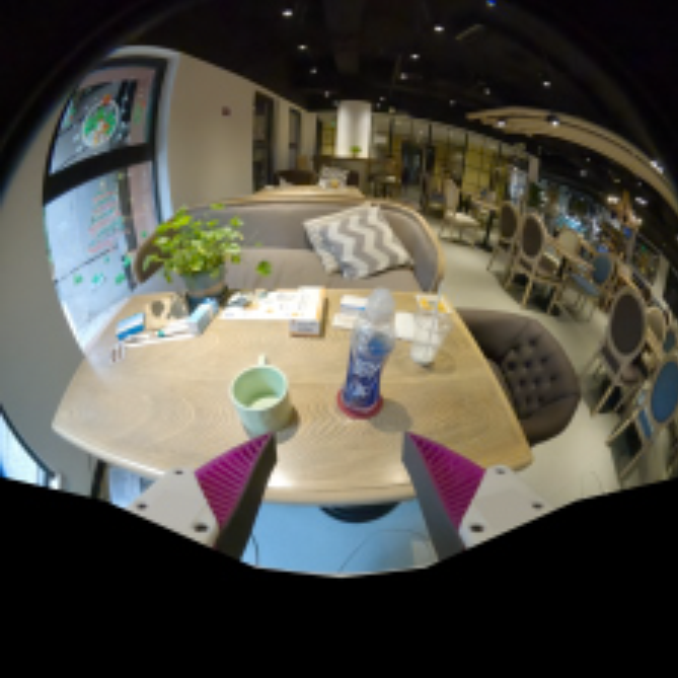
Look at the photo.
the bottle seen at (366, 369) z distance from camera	40 centimeters
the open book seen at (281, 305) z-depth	76 centimeters
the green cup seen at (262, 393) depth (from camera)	49 centimeters
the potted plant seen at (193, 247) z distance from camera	62 centimeters
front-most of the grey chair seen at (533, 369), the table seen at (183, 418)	the table
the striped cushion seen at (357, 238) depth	139 centimeters
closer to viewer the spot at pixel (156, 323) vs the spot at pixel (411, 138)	the spot at pixel (156, 323)
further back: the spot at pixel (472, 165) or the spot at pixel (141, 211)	the spot at pixel (472, 165)
